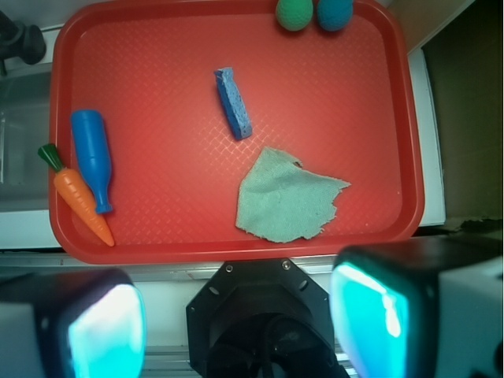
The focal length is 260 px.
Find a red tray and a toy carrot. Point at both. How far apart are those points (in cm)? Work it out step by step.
Red tray: pixel (361, 102), depth: about 29.4 cm
Toy carrot: pixel (81, 202), depth: about 26.0 cm
Difference in the image plane: about 32.4 cm
Depth difference = 29.4 - 26.0 = 3.4 cm
Total distance = sqrt(difference in the image plane^2 + depth difference^2) = sqrt(32.4^2 + 3.4^2) = 32.6 cm
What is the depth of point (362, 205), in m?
0.29
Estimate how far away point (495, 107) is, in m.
0.22
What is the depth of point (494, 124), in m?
0.23
